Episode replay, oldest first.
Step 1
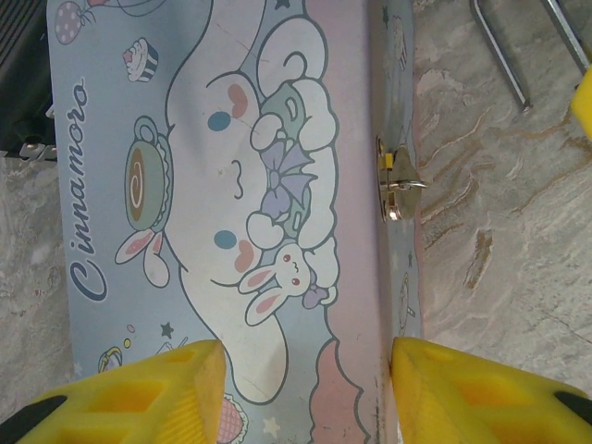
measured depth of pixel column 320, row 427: 96 mm.
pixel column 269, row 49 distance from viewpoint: 97 mm.
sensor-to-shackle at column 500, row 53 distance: 135 mm.
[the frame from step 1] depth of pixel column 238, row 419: 108 mm.
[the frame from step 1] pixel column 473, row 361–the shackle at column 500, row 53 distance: 117 mm.
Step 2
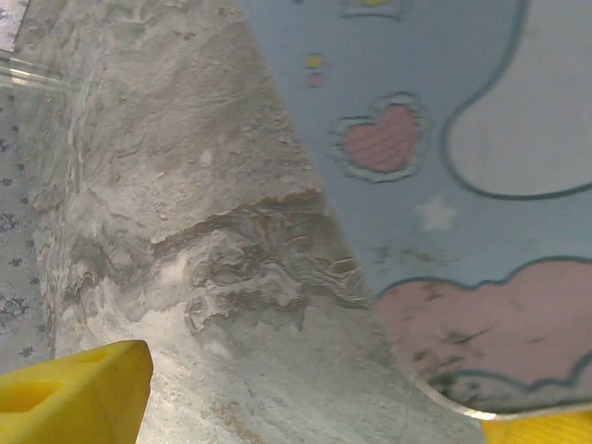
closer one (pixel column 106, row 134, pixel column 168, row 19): Pixel column 168, row 19.
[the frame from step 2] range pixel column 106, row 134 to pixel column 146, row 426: 241 mm.
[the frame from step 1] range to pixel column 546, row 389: 63 mm.
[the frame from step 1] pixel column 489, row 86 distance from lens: 137 mm.
